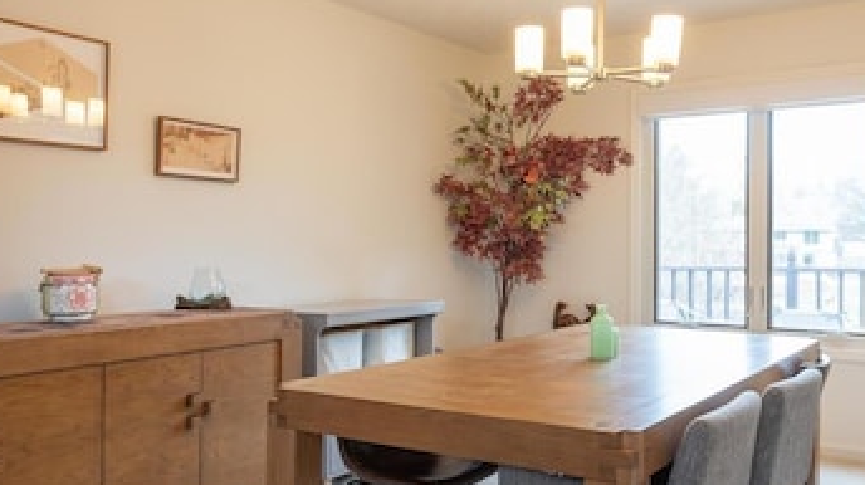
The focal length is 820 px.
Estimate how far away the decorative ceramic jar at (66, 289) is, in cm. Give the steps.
Edges: (39, 293), (100, 293)
True size ≈ 21.7 cm
Size in the image = 100 - 39 = 61 px
Depth = focal length * true size / size in the image = 820 * 21.7 / 61 = 291.7 cm
